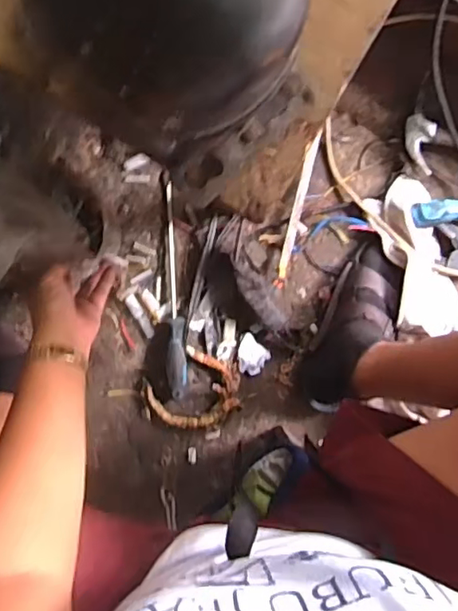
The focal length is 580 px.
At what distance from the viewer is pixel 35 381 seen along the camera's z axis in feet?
1.623

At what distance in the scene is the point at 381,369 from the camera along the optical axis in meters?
0.638

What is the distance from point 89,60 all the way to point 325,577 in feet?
1.025

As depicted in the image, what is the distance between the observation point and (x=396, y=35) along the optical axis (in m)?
0.767

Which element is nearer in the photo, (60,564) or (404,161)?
(60,564)

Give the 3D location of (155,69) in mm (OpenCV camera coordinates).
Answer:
(-39, -124, 311)

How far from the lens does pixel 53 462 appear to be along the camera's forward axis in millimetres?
447

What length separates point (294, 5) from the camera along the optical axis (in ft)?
1.021

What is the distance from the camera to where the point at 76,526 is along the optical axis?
43.5 cm

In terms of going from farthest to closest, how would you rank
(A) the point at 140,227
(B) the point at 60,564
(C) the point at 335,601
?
(A) the point at 140,227 > (B) the point at 60,564 > (C) the point at 335,601

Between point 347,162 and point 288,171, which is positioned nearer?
point 288,171

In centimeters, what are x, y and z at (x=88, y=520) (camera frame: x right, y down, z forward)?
(-12.9, 19.8, 52.3)

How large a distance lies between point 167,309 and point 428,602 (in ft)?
1.819

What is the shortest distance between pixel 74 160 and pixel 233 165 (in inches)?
15.76

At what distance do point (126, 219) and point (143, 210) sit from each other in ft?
0.086

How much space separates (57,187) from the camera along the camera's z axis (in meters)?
0.625

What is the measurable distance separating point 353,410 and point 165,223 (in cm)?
37.0

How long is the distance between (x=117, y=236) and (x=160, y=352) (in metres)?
0.170

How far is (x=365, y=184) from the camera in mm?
810

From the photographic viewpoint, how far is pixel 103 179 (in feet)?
2.594

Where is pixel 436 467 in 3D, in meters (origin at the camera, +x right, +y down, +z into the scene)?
(0.172, 0.135, 0.478)

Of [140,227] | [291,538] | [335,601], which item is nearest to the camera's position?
[335,601]
